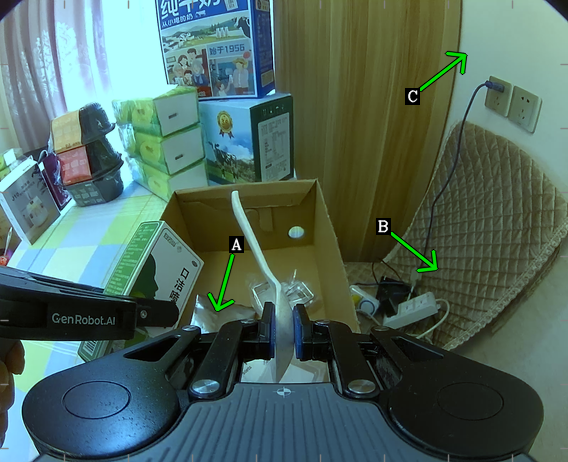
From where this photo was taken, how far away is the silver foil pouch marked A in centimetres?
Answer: ~32 cm
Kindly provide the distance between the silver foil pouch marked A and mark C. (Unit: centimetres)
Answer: ~83 cm
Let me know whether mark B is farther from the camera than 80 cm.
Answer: nope
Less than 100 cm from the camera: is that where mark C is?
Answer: yep
